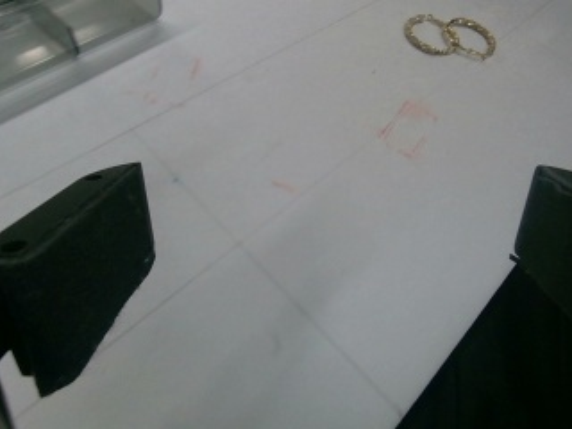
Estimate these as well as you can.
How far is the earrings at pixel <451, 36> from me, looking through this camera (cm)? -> 29.8 cm
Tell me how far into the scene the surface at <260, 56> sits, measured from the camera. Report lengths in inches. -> 10.3 in
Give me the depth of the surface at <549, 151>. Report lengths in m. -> 0.253 m
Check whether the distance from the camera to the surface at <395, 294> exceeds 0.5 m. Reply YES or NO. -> NO
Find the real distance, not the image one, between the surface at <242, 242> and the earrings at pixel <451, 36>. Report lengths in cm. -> 24.1 cm
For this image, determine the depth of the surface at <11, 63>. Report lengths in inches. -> 9.2 in
